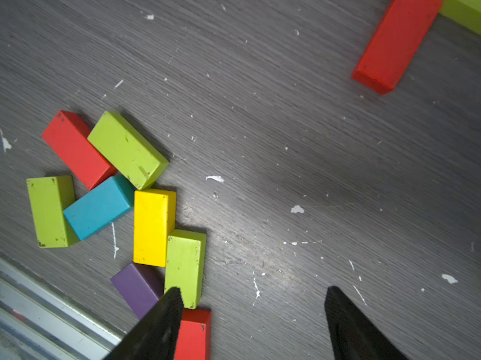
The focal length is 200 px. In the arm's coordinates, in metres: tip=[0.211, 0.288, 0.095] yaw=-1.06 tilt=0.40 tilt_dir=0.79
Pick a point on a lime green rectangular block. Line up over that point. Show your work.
Lime green rectangular block: pixel (52, 193)
Going straight down, the gripper lands at: (269, 235)
Gap right in the image ≈ -0.190 m
Gap up in the image ≈ 0.034 m
Image right, in the arm's axes = (cos(yaw), sin(yaw)) = (cos(-1.06), sin(-1.06)) = (0.489, -0.872)
Image up, in the arm's axes = (-sin(yaw), cos(yaw)) = (0.872, 0.489)
Move = gap right * image right + gap up * image up = -0.190 * (0.489, -0.872) + 0.034 * (0.872, 0.489) = (-0.063, 0.182) m
Target = tip + move = (0.211, 0.288) + (-0.063, 0.182) = (0.148, 0.470) m
Distance to move = sqrt((-0.063)^2 + 0.182^2) = 0.193 m
Lined up to begin with (within 0.02 m)? 0.193 >= 0.02, so no
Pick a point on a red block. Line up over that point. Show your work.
Red block: pixel (406, 21)
Going straight down, the gripper lands at: (269, 235)
Gap right in the image ≈ 0.091 m
Gap up in the image ≈ 0.146 m
Image right, in the arm's axes = (cos(yaw), sin(yaw)) = (cos(-1.06), sin(-1.06)) = (0.489, -0.872)
Image up, in the arm's axes = (-sin(yaw), cos(yaw)) = (0.872, 0.489)
Move = gap right * image right + gap up * image up = 0.091 * (0.489, -0.872) + 0.146 * (0.872, 0.489) = (0.172, -0.008) m
Target = tip + move = (0.211, 0.288) + (0.172, -0.008) = (0.383, 0.280) m
Distance to move = sqrt(0.172^2 + (-0.008)^2) = 0.172 m
Lined up to begin with (within 0.02 m)? 0.172 >= 0.02, so no
